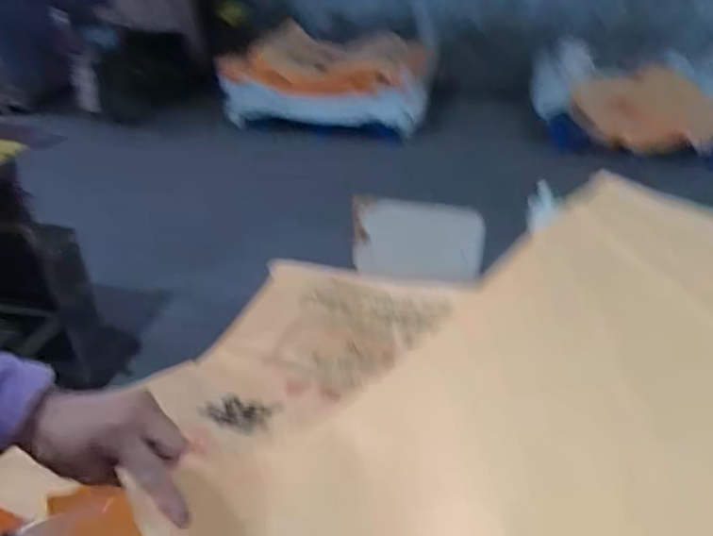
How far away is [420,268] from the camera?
1467mm

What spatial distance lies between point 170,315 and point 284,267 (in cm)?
102.6

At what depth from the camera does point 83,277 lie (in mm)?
2125

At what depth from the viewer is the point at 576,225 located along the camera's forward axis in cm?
89.9

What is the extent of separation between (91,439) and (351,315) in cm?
97.0

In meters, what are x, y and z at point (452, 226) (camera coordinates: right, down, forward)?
(0.234, -0.103, 1.378)

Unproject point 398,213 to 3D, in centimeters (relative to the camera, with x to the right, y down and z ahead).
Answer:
(10.3, -13.4, 138.9)

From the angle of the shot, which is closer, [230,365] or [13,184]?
[230,365]

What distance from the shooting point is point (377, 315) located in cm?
133.6

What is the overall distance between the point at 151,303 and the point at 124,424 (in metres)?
1.967

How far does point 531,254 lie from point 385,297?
512 millimetres

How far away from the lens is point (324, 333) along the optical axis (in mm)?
1318

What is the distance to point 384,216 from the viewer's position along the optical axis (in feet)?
4.603

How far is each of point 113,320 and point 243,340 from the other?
1.146 meters

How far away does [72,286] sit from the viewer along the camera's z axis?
210.1cm

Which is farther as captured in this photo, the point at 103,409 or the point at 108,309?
the point at 108,309

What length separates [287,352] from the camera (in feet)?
4.162

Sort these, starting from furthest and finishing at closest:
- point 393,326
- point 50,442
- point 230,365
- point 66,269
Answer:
point 66,269, point 393,326, point 230,365, point 50,442

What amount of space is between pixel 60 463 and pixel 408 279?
1.098 m

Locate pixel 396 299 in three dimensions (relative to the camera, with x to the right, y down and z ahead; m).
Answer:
(0.096, 0.075, 1.346)

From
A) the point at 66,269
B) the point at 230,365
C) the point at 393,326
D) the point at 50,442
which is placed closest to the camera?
the point at 50,442

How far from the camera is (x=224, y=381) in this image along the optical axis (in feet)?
3.397

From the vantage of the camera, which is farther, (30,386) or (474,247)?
(474,247)
